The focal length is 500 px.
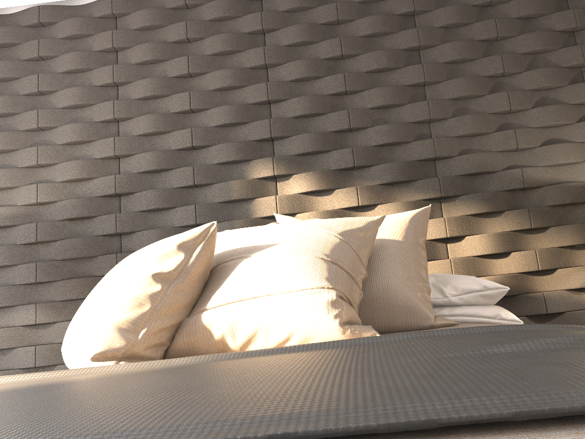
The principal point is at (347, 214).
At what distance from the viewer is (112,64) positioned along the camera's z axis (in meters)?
2.68

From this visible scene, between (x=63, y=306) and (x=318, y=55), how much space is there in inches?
69.9

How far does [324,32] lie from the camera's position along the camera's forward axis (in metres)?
2.63

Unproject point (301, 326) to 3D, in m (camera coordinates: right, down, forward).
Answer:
(-0.12, 0.29, 1.29)

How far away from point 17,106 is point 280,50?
4.60ft

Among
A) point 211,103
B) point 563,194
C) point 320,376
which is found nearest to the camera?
point 320,376

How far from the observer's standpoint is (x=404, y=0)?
262 centimetres

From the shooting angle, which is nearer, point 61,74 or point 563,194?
point 563,194

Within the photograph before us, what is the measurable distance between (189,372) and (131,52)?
91.1 inches

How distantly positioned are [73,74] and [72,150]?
1.40 ft

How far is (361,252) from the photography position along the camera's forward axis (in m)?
1.55

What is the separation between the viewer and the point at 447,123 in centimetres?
251

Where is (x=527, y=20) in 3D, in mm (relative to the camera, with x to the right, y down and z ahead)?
(929, -1002, 2602)

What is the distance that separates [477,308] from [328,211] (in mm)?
880

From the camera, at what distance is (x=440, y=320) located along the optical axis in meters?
1.64

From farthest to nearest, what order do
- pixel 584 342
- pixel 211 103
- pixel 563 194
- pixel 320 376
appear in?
pixel 211 103 > pixel 563 194 > pixel 584 342 > pixel 320 376

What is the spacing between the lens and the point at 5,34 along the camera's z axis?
8.83 ft

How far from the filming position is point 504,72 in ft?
8.30

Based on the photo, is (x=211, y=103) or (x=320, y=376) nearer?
(x=320, y=376)

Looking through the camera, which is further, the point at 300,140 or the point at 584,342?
the point at 300,140

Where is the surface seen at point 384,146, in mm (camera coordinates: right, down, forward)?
(183, -342, 2515)

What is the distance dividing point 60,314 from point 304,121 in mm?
1513

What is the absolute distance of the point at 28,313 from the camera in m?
2.42
